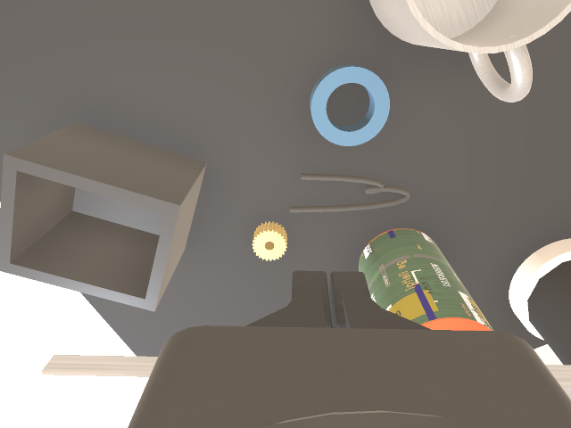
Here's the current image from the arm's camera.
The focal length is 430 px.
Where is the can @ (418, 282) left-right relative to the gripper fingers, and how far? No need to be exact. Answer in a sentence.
Lining my fingers up with the can @ (418, 282) takes a sideways move of 7 centimeters right.
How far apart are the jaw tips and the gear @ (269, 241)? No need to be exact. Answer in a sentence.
The separation between the fingertips and the gear @ (269, 241) measures 20 centimeters.
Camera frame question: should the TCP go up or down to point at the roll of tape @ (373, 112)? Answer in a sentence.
In this camera frame, the fingers aim at the roll of tape @ (373, 112) once they move up.
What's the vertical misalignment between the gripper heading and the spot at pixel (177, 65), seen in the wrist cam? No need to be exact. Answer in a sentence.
The up/down offset of the spot at pixel (177, 65) from the tool axis, in the gripper's frame, is 5 centimeters up.
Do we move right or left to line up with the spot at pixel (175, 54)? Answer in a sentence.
To grasp the spot at pixel (175, 54), the jaws have to slide left.
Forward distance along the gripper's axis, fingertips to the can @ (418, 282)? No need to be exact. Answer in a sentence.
Depth-wise, along the approach, the can @ (418, 282) lies in front of the fingers by 12 centimeters.
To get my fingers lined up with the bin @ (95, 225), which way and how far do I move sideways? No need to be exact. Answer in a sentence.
To line the gripper up with the bin @ (95, 225), it needs to move 16 centimeters left.
